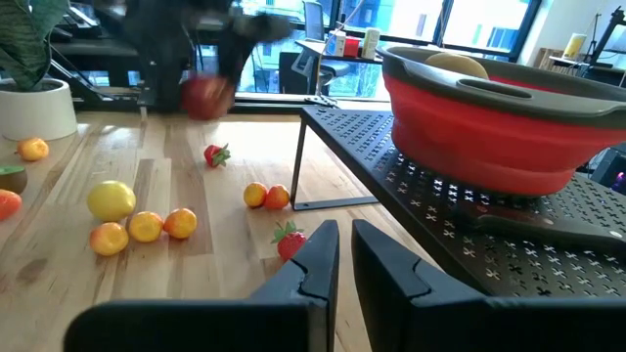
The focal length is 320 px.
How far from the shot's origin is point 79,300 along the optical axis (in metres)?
0.26

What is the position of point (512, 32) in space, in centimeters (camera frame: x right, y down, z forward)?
(228.2, -170.3, 372.2)

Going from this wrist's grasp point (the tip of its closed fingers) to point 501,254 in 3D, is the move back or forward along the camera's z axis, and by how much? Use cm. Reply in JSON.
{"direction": "forward", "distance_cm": 5.7}

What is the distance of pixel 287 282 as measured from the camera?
0.06m

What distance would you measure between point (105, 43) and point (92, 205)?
2.550ft

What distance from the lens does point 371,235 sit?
90 millimetres

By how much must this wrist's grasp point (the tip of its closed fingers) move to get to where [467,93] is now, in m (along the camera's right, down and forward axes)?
(0.065, -0.061, 0.052)

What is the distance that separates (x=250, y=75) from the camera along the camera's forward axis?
337.8cm

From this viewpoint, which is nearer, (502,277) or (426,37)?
(502,277)

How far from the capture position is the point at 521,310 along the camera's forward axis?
0.114ft

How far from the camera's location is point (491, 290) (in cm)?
14.3

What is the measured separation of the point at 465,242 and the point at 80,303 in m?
0.29

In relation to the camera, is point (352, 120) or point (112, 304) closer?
point (112, 304)

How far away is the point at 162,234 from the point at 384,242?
0.32 m

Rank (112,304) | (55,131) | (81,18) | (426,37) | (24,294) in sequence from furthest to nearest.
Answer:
(426,37) > (81,18) > (55,131) > (24,294) > (112,304)

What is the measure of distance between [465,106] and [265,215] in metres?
0.28

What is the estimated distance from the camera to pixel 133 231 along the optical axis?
1.033 ft

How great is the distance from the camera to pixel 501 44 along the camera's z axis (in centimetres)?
376.8

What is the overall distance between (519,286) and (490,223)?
3.9cm

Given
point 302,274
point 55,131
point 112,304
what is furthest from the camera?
point 55,131

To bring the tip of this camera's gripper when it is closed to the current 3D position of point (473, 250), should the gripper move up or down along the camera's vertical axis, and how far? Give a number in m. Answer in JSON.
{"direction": "down", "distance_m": 0.021}

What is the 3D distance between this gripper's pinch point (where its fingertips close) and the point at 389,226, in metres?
0.32

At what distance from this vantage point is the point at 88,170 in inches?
17.01

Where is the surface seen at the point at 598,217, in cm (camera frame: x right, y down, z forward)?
(19.3, 2.9, 21.7)

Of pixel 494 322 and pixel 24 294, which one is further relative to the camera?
pixel 24 294

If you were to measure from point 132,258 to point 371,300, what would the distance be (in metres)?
0.30

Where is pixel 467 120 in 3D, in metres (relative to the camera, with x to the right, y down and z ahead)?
(0.085, -0.032, 0.182)
